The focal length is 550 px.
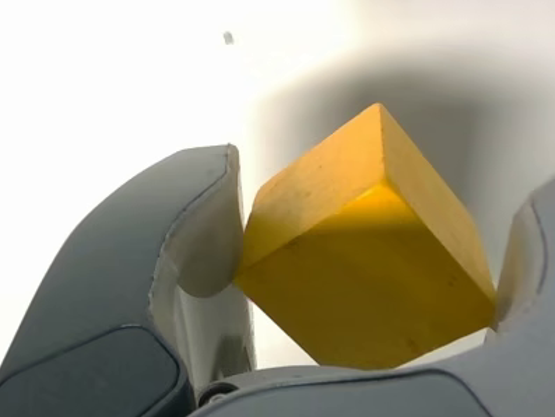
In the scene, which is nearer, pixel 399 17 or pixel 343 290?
pixel 343 290

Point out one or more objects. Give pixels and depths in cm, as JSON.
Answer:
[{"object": "yellow cube", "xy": [369, 258], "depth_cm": 10.9}]

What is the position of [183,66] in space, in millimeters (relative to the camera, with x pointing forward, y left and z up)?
(228, 40, 60)

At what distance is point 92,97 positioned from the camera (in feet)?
0.780

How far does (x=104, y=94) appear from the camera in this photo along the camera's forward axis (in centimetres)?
23.7

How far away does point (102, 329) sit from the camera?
0.074 metres

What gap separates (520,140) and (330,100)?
0.080m

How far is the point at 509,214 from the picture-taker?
0.814ft

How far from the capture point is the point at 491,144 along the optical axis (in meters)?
0.234

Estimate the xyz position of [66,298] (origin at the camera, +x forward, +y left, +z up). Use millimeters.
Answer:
(79, 31, -13)

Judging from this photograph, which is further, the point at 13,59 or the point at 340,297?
the point at 13,59

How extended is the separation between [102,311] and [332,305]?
5.5 centimetres

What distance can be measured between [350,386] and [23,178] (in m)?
0.243

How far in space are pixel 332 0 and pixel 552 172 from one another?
0.387ft

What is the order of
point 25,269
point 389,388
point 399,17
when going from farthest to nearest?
1. point 25,269
2. point 399,17
3. point 389,388

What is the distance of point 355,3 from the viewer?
21.1 cm

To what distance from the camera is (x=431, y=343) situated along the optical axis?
0.119 m

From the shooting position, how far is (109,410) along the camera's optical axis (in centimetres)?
6.4
